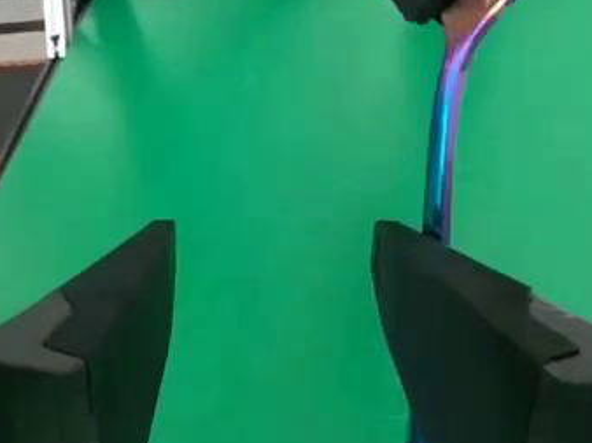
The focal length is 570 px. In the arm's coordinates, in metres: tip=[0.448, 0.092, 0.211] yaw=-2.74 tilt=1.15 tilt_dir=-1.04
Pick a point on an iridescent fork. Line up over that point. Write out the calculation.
Iridescent fork: pixel (458, 55)
Going straight down, the gripper lands: below the picture
Offset right in the picture ≈ 0.041 m
Offset up in the picture ≈ 0.029 m
Picture right, in the arm's axes = (cos(yaw), sin(yaw)) = (cos(-2.74), sin(-2.74)) = (-0.920, -0.391)
Picture up, in the arm's axes = (-sin(yaw), cos(yaw)) = (0.391, -0.920)
Move = offset right × picture right + offset up × picture up = 0.041 × (-0.920, -0.391) + 0.029 × (0.391, -0.920) = (-0.026, -0.043) m
Goal = tip + move = (0.448, 0.092) + (-0.026, -0.043) = (0.422, 0.049) m
Distance to move = √((-0.026)² + (-0.043)²) = 0.050 m
Already lined up (within 0.02 m)? 0.050 ≥ 0.02, so no
